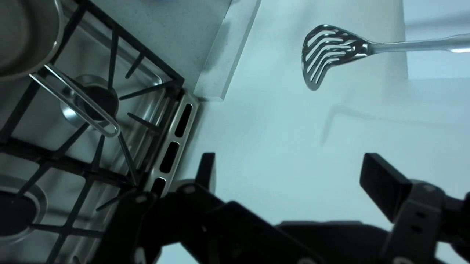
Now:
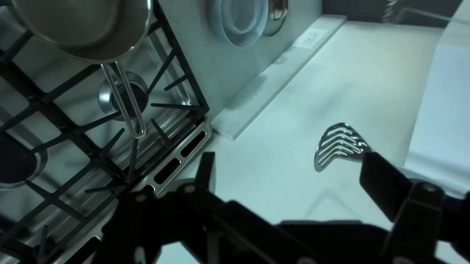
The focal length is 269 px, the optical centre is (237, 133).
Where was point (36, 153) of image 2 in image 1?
[26, 193]
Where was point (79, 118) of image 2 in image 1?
[55, 142]
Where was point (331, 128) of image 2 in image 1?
[309, 37]
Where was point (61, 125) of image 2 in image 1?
[36, 157]
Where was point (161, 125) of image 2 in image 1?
[144, 115]
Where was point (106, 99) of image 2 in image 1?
[72, 113]
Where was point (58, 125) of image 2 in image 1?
[33, 158]
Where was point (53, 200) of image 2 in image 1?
[68, 231]
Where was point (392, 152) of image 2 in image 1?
[388, 38]
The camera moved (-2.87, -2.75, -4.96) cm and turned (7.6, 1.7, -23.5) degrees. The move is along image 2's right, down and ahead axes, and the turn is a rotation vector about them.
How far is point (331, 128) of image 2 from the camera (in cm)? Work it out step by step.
Same point in image 1: (309, 37)
Lens distortion: small
With the camera's turn undone = (309, 37) rotated by (-7.6, -1.7, 23.5) degrees = (323, 108)
Parallax in y = 108 - 128 = -20 px
Pixels from centre = 108 - 133 = -25 px
Depth = (focal length × move down - pixels from centre × move ahead) / parallax = (269 × (-2.75) - (-25) × (-4.96)) / (-20) = (-739.75 - 124) / (-20) = -863.75 / (-20) = 43.2 cm
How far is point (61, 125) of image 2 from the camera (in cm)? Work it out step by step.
Same point in image 1: (36, 157)
Lens distortion: small
With the camera's turn undone = (36, 157) rotated by (-7.6, -1.7, 23.5) degrees = (23, 107)
Parallax in x = 23 - 61 = -38 px
Pixels from centre = 23 - 237 = -214 px
Depth = (focal length × move right - pixels from centre × move ahead) / parallax = (269 × (-2.87) - (-214) × (-4.96)) / (-38) = (-772.03 - 1061.44) / (-38) = -1833.47 / (-38) = 48.2 cm
